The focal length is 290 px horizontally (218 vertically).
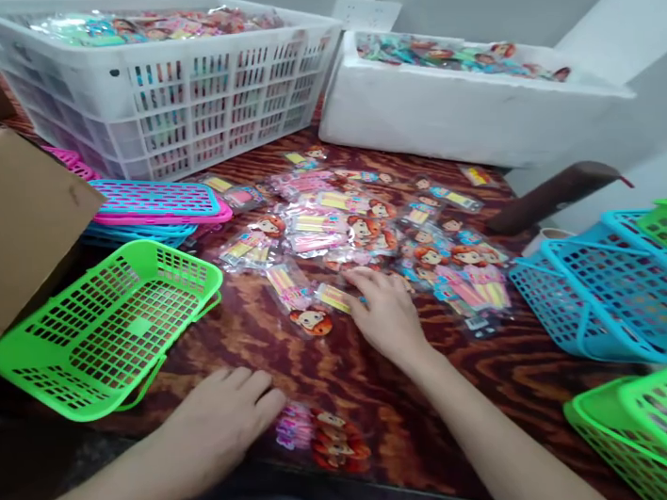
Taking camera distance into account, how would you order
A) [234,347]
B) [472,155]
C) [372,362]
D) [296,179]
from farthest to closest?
1. [472,155]
2. [296,179]
3. [372,362]
4. [234,347]

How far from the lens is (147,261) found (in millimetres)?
355

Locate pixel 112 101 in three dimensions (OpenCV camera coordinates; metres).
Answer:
(-0.283, -0.257, 0.295)

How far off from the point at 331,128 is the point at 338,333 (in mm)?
601

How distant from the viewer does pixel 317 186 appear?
58.1 cm

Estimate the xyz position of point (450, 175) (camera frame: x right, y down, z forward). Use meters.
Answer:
(0.274, -0.246, 0.796)

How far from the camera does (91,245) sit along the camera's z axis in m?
0.387

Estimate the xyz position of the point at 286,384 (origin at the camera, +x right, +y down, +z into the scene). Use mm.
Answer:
(-60, 209, 376)

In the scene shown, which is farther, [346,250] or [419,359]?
[346,250]

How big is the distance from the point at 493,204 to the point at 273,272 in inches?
21.74

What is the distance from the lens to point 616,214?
1.495ft

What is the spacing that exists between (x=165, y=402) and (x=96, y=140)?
0.486 m

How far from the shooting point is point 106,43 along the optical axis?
30.0cm

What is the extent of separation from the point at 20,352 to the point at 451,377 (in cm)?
41.4

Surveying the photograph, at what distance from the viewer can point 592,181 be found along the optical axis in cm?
55.0

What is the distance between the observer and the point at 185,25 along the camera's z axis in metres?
0.389

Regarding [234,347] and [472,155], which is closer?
[234,347]

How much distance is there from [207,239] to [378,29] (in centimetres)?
91.6

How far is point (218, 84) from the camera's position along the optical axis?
0.419 m

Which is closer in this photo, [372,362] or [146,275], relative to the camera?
[146,275]

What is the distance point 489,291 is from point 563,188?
0.244m

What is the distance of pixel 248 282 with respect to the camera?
1.437 feet

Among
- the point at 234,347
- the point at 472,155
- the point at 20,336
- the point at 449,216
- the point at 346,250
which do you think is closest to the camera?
the point at 20,336
